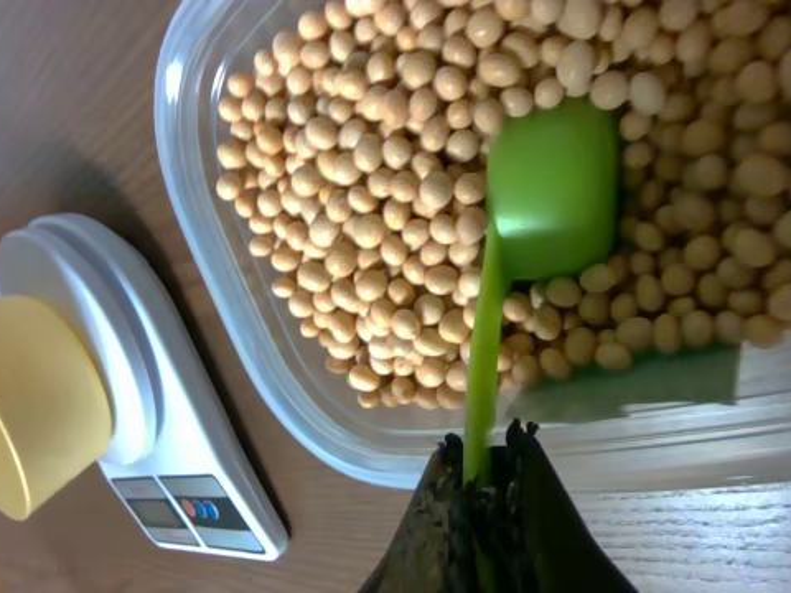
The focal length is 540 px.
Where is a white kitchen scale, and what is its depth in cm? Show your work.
Pixel: (173, 463)
Endpoints: (39, 220), (237, 556)
Apparent size = sqrt((237 - 39)^2 + (556 - 220)^2) = 390 px
Actual size ≈ 21.5 cm
Distance = focal length * actual size / apparent size = 540 * 21.5 / 390 = 29.8 cm
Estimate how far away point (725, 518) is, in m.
0.164
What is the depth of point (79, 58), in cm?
26.3
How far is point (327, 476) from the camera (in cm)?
26.6
